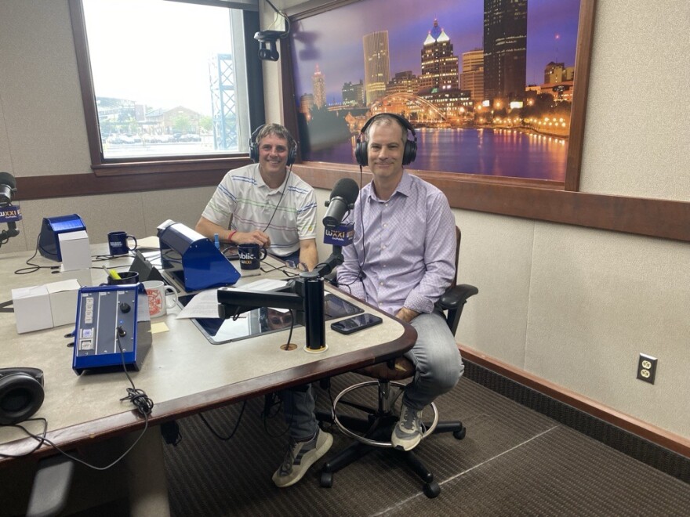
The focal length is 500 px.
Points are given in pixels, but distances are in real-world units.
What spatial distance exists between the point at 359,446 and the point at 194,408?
1.08 meters

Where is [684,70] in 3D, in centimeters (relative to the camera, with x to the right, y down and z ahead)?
(111, -61, 162)

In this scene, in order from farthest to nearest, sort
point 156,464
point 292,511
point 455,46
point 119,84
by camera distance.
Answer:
point 119,84
point 455,46
point 292,511
point 156,464

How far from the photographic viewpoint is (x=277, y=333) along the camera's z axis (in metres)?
1.35

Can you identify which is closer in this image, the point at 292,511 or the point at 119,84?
the point at 292,511

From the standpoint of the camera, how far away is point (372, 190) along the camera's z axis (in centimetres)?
203

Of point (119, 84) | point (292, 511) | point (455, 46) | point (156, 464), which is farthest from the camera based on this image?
point (119, 84)

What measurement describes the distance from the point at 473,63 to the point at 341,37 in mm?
1148

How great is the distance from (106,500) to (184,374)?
762 millimetres

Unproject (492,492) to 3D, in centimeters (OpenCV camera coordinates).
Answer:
(53, 84, 177)

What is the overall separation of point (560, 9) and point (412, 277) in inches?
47.5

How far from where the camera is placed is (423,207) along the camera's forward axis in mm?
1912

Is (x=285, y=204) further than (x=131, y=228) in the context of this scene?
No

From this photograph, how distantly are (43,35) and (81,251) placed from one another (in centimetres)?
194

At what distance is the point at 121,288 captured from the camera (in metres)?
1.21

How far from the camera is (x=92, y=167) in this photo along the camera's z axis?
11.2 ft

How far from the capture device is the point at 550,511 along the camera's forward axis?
1.68 m

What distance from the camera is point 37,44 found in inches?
122

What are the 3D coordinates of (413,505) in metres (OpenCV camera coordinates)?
(0.24, 0.86, 1.72)

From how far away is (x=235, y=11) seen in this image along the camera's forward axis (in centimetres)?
386

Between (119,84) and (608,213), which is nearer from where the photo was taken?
(608,213)

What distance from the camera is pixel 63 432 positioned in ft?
3.04

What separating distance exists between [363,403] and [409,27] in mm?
1962
